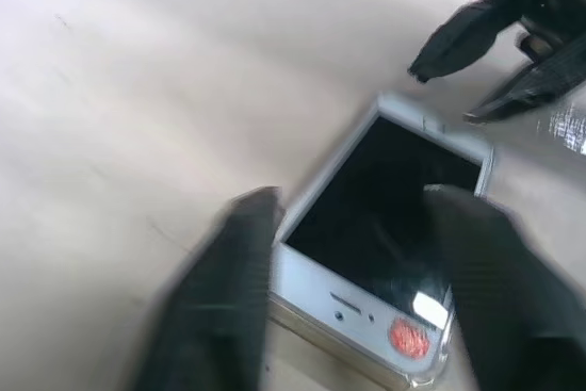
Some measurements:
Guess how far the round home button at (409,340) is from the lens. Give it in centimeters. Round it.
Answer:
~12 cm
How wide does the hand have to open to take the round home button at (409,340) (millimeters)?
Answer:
~12 mm
